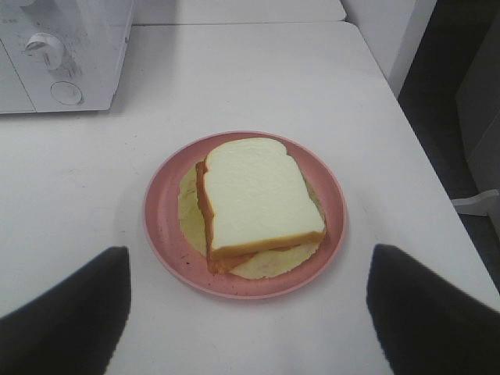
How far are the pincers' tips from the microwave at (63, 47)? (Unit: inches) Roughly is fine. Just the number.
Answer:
16
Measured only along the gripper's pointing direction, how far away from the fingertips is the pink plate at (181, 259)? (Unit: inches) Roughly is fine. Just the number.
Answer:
9
